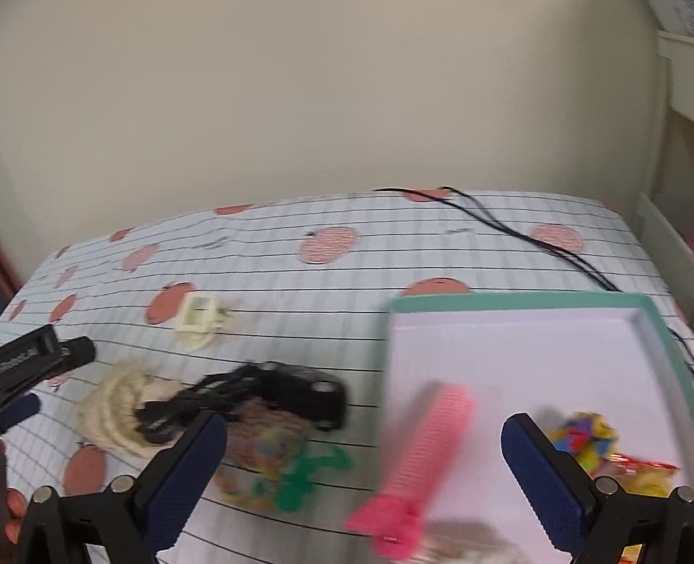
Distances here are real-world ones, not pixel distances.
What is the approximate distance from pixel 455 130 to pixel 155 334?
1.442ft

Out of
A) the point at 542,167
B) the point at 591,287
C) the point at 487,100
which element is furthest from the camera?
the point at 542,167

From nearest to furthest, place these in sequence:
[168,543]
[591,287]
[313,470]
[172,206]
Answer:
1. [168,543]
2. [313,470]
3. [591,287]
4. [172,206]

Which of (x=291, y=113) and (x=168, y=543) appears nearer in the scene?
(x=168, y=543)

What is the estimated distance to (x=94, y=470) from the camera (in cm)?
18.9

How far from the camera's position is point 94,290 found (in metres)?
0.413

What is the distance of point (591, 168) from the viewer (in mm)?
370

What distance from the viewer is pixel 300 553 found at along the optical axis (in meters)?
0.139

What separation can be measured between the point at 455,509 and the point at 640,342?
0.665ft

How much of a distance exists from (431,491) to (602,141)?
1.611 feet

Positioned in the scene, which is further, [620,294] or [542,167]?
[542,167]

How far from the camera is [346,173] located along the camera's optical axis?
0.470m

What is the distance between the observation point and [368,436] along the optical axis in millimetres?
192

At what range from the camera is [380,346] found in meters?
0.245

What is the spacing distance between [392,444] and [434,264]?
0.581ft

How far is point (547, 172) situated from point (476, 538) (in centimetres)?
45.7

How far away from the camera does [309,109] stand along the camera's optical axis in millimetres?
418

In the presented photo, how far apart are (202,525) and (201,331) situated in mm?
158

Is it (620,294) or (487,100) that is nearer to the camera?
(620,294)

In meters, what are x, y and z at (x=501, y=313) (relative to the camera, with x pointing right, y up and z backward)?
(0.115, -0.022, -0.229)

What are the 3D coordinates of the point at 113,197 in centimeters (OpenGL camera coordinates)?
(-49.4, 19.3, -56.3)

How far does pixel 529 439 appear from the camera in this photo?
78 mm

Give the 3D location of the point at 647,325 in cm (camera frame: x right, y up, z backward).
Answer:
(24.6, -2.7, -18.8)
